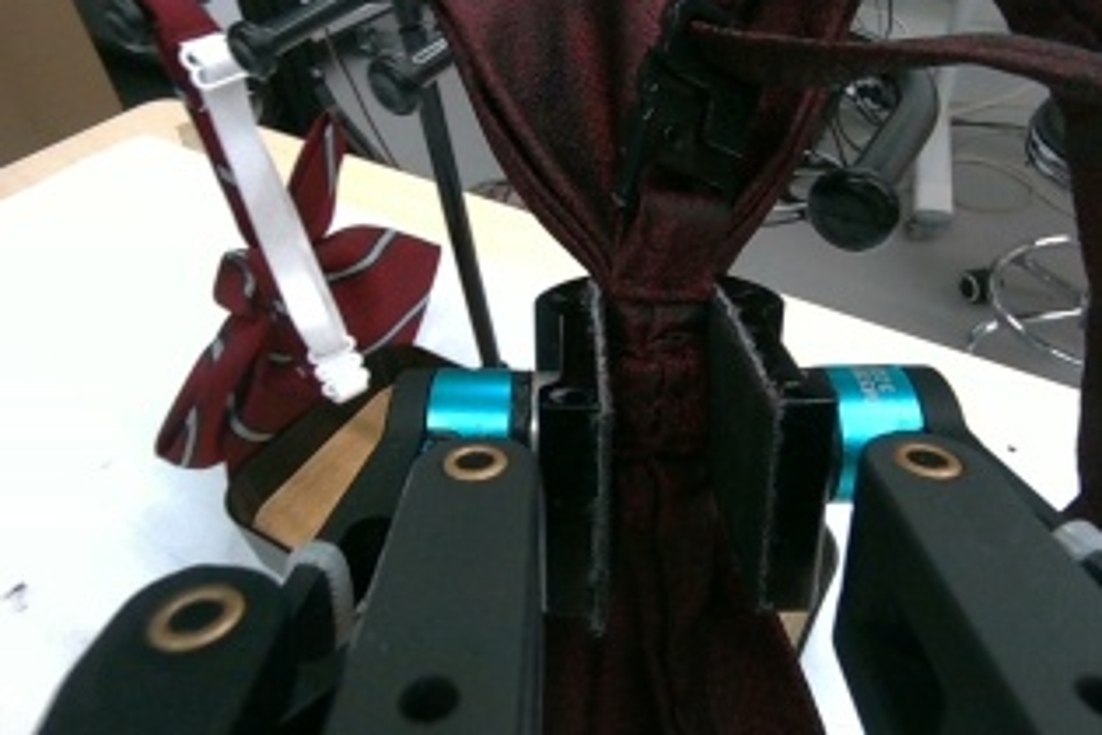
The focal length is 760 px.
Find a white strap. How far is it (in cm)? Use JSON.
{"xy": [204, 54], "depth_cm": 18.8}
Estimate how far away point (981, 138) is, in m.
1.76
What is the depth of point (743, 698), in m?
0.09
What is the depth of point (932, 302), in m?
1.34
